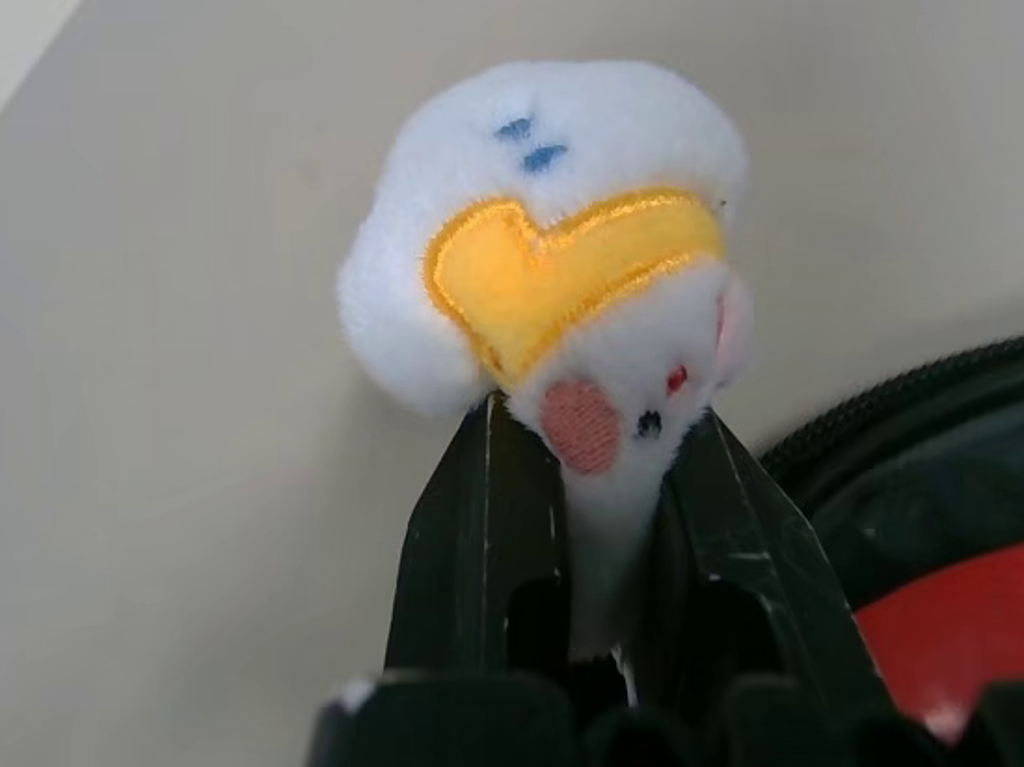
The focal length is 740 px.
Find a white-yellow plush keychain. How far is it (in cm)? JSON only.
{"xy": [553, 229], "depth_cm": 7.4}
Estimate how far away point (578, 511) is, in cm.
6.9
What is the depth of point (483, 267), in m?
0.076
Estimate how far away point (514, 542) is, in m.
0.061
